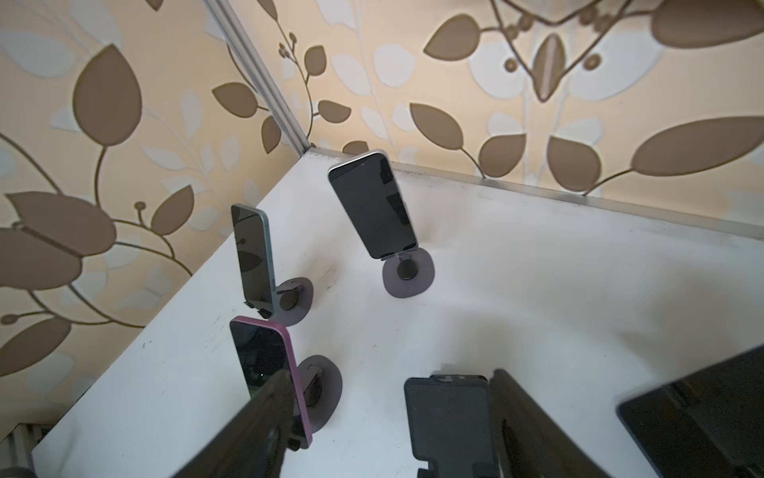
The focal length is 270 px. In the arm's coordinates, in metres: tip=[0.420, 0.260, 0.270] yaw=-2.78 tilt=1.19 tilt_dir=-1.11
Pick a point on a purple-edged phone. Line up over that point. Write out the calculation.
Purple-edged phone: at (265, 363)
Going straight down, the gripper lands at: (442, 435)
Gap right in the image ≈ -0.168 m
Gap up in the image ≈ 0.060 m
Image right, in the arm's axes = (cos(yaw), sin(yaw)) = (cos(-2.78), sin(-2.78)) = (-0.935, -0.354)
Image up, in the arm's axes = (-sin(yaw), cos(yaw)) = (0.354, -0.935)
Move = gap right * image right + gap up * image up = -0.168 * (-0.935, -0.354) + 0.060 * (0.354, -0.935) = (0.178, 0.003) m
New position = tip + move = (0.420, 0.260) + (0.178, 0.003) = (0.598, 0.263) m
Length of the move = sqrt(0.178^2 + 0.003^2) = 0.178 m
Lined up to begin with (within 0.02 m)? 0.178 >= 0.02, so no
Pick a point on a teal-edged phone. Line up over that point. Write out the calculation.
Teal-edged phone: at (253, 251)
Going straight down, the gripper lands at: (442, 435)
Gap right in the image ≈ -0.225 m
Gap up in the image ≈ 0.195 m
Image right, in the arm's axes = (cos(yaw), sin(yaw)) = (cos(-2.78), sin(-2.78)) = (-0.935, -0.354)
Image up, in the arm's axes = (-sin(yaw), cos(yaw)) = (0.354, -0.935)
Move = gap right * image right + gap up * image up = -0.225 * (-0.935, -0.354) + 0.195 * (0.354, -0.935) = (0.279, -0.103) m
New position = tip + move = (0.420, 0.260) + (0.279, -0.103) = (0.699, 0.157) m
Length of the move = sqrt(0.279^2 + (-0.103)^2) = 0.297 m
Lined up to begin with (within 0.02 m)? 0.297 >= 0.02, so no
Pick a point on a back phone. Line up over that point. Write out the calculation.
Back phone: at (375, 208)
Going straight down, the gripper lands at: (442, 435)
Gap right in the image ≈ -0.049 m
Gap up in the image ≈ 0.213 m
Image right, in the arm's axes = (cos(yaw), sin(yaw)) = (cos(-2.78), sin(-2.78)) = (-0.935, -0.354)
Image up, in the arm's axes = (-sin(yaw), cos(yaw)) = (0.354, -0.935)
Move = gap right * image right + gap up * image up = -0.049 * (-0.935, -0.354) + 0.213 * (0.354, -0.935) = (0.121, -0.182) m
New position = tip + move = (0.420, 0.260) + (0.121, -0.182) = (0.541, 0.078) m
Length of the move = sqrt(0.121^2 + (-0.182)^2) = 0.219 m
Lined up to begin with (within 0.02 m)? 0.219 >= 0.02, so no
